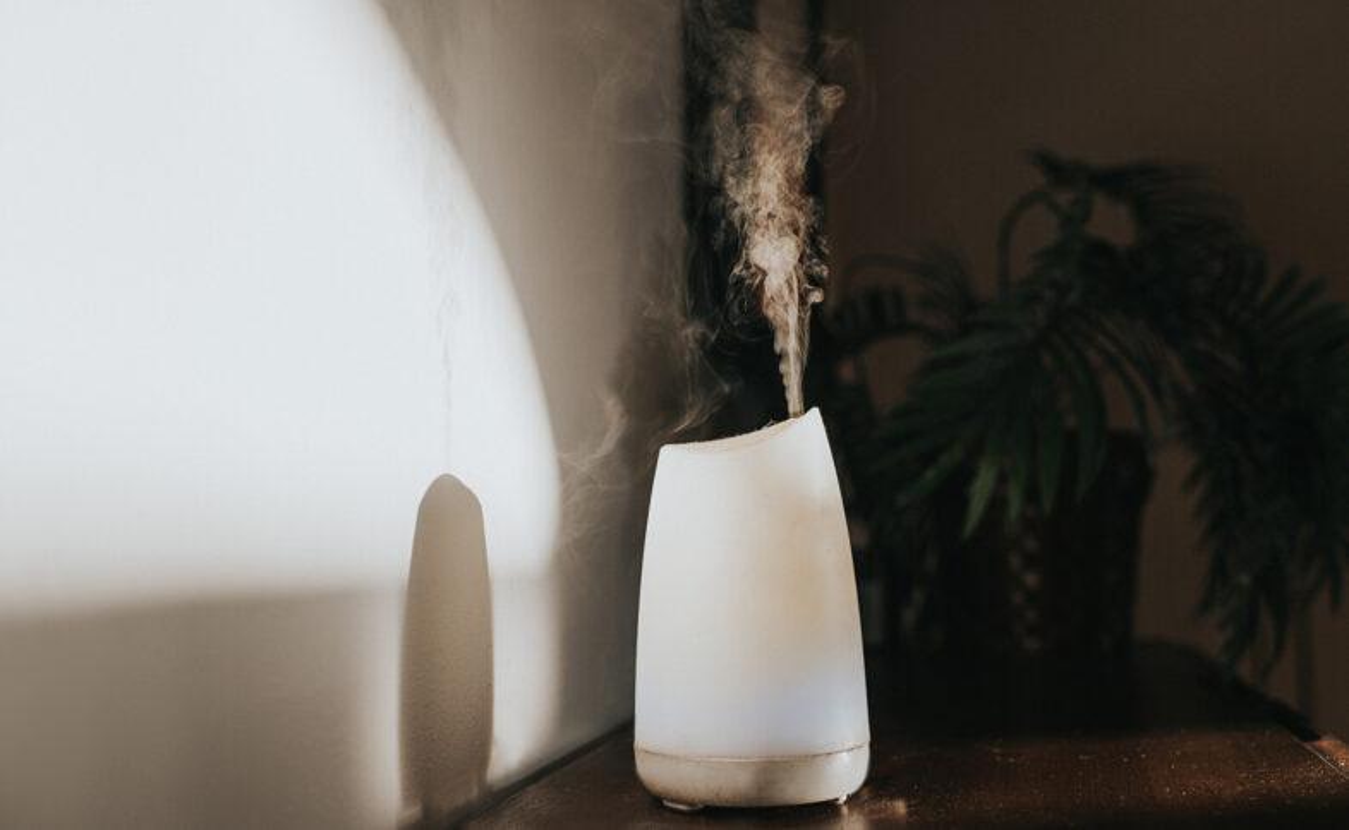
**What's the physical length of the white oil diffuser at pixel (750, 626)?
A) 0.481 meters B) 0.289 meters C) 0.105 meters D) 0.174 meters**
D) 0.174 meters

**Need the diffuser base at pixel (754, 779)'s length.
A) 0.049 meters B) 0.104 meters C) 0.223 meters D) 0.475 meters**
B) 0.104 meters

**Planning a pinch grasp on the white oil diffuser at pixel (750, 626): how wide is it?
A) 0.103 meters B) 0.048 meters**
A) 0.103 meters

**Tell me how far into the scene the diffuser base at pixel (754, 779) sits, measured from the camera.
A) 0.135 meters B) 0.902 meters C) 0.254 meters D) 0.479 meters**
B) 0.902 meters

**please estimate depth for the white oil diffuser at pixel (750, 626)
A) 7.874 meters B) 3.824 meters C) 1.857 meters D) 0.902 meters**
D) 0.902 meters

